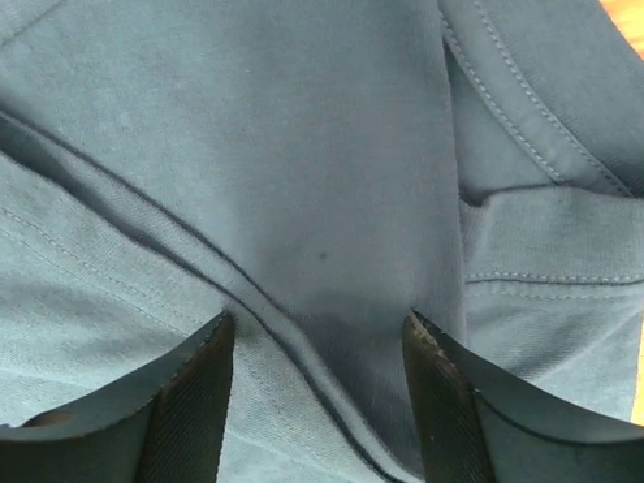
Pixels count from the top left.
<question>What's the depth to the collar at 590,223?</question>
<answer>13 centimetres.</answer>
<question>How far away from the viewer does pixel 518,482 sit?</question>
<answer>6 centimetres.</answer>
<question>Tell me how far into the scene pixel 526,73 sits, measured from the camera.</question>
<answer>12 centimetres.</answer>
<question>depth check: pixel 55,115 beyond pixel 574,378?</question>
<answer>No.</answer>
<question>what is distance of pixel 466,76 to the camera</question>
<answer>12 centimetres.</answer>
<question>how far away is pixel 498,60 from the camera in this shot</question>
<answer>12 centimetres.</answer>
<question>Depth of pixel 286,24 from the viewer?</question>
<answer>11 centimetres.</answer>
